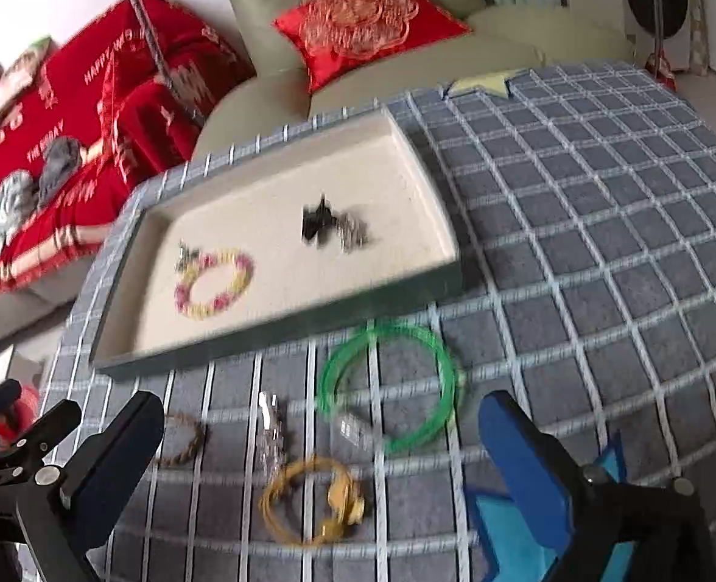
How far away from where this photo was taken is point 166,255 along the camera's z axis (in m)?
0.349

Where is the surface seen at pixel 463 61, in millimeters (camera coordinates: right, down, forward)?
(214, -439, 607)

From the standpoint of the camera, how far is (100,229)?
3.053 feet

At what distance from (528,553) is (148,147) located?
1.006 meters

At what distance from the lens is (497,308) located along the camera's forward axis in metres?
0.212

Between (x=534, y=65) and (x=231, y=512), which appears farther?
(x=534, y=65)

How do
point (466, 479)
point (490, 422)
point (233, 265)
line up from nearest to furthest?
point (490, 422) < point (466, 479) < point (233, 265)

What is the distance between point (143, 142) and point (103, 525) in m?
0.951

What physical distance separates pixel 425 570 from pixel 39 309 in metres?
1.741

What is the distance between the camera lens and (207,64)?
1.072m

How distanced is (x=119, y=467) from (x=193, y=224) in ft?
1.101

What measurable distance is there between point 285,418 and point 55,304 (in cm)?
155.6

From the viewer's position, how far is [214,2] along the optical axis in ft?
3.780

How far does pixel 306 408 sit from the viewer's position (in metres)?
0.210

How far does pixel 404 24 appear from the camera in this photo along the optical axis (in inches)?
27.94

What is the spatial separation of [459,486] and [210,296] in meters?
0.231

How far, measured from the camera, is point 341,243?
10.99 inches

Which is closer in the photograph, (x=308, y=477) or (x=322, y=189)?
(x=308, y=477)

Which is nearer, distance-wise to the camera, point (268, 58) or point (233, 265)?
point (233, 265)

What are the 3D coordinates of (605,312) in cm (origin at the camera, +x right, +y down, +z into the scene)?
(14.7, 1.3, 18.6)

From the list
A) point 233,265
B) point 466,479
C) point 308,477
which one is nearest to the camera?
point 466,479

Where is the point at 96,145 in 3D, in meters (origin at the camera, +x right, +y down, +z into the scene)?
(-1.072, -0.615, 1.192)

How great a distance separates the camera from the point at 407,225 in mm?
271
